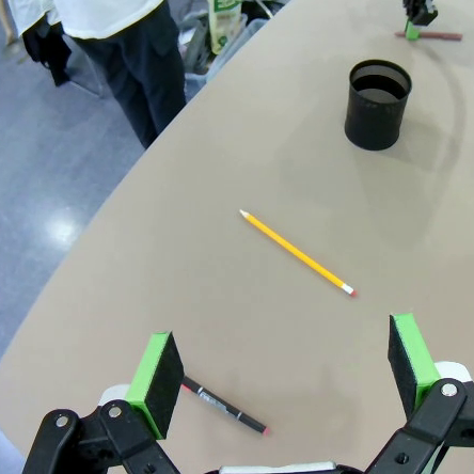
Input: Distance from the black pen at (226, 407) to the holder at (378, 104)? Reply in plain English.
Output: From the holder to the black pen it is 39.9cm.
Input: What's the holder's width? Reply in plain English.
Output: A grasp on the holder requires a jaw opening of about 7.4cm.
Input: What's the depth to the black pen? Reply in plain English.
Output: In this image, the depth of the black pen is roughly 39.5cm.
